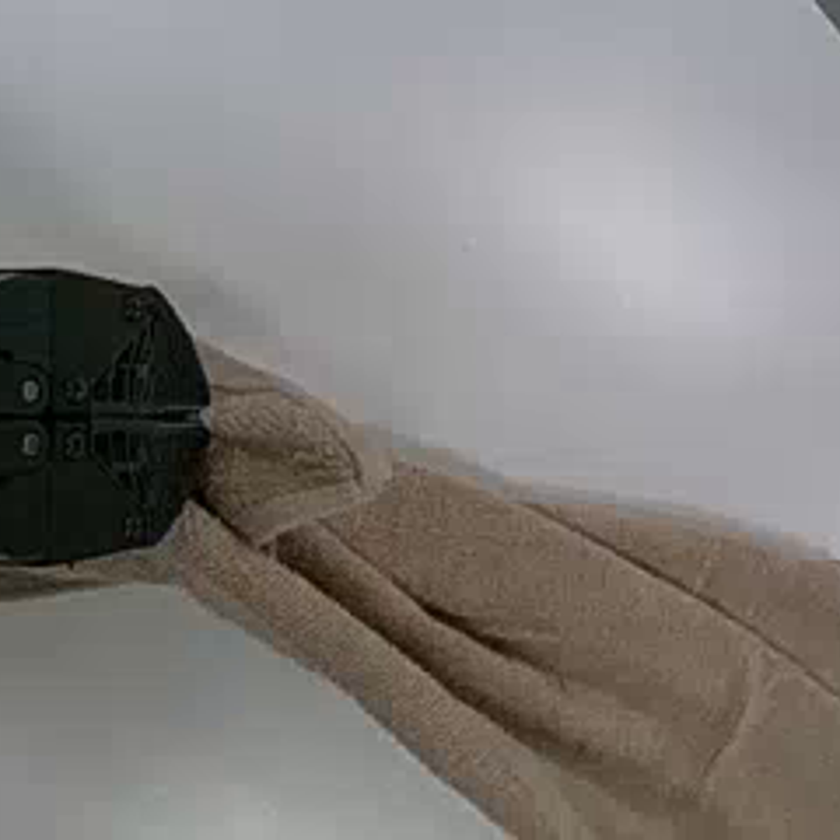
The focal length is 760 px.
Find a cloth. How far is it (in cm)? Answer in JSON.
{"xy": [649, 673], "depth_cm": 34.0}
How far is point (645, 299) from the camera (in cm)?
36.9
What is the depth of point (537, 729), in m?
0.31
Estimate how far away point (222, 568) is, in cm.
25.0
